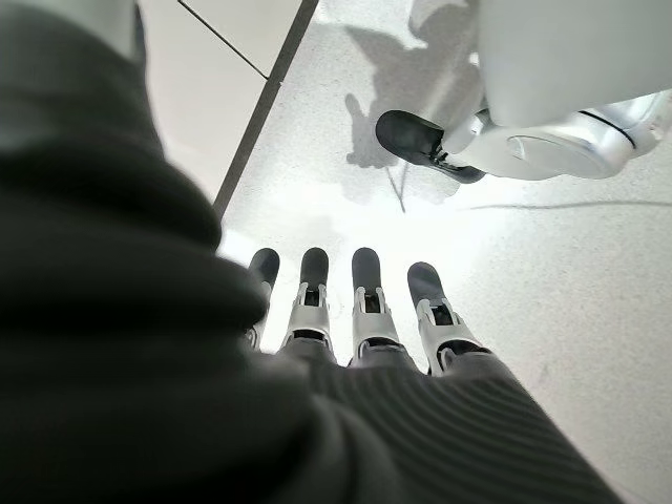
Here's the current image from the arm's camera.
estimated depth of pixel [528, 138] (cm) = 23.2
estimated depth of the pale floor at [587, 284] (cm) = 51.8
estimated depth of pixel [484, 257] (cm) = 55.0
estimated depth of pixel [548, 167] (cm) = 26.7
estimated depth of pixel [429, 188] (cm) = 54.5
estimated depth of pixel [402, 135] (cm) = 50.1
